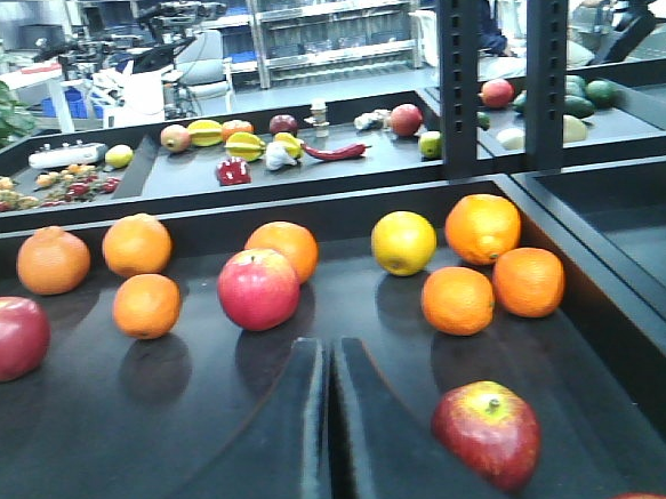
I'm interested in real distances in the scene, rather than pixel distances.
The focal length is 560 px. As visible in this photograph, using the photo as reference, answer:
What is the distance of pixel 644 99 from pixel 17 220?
4.285ft

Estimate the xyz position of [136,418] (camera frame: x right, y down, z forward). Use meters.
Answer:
(-0.189, 0.163, 0.548)

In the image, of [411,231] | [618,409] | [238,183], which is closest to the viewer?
[618,409]

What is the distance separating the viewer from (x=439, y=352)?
0.58m

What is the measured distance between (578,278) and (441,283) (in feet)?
0.45

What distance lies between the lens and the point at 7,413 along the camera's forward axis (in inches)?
22.54

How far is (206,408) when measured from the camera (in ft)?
1.80

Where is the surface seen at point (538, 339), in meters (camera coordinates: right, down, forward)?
(0.209, 0.092, 0.586)

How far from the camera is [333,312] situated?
0.68 metres

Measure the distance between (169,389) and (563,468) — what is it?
37.2 cm

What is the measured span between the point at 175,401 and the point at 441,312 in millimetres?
281

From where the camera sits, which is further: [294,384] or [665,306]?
[665,306]

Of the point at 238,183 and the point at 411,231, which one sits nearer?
the point at 411,231

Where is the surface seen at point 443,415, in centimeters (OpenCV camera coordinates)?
(7.7, 11.5, 39.8)

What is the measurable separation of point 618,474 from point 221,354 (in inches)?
15.60

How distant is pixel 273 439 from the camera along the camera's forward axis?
7.9cm

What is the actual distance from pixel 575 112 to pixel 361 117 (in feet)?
1.71

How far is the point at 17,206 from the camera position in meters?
1.23

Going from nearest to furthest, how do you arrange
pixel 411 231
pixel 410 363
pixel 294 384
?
pixel 294 384 → pixel 410 363 → pixel 411 231

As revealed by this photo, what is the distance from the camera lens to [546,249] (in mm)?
658

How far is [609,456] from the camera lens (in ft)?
1.46

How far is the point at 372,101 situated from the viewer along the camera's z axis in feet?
5.20

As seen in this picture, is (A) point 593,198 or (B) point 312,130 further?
(B) point 312,130
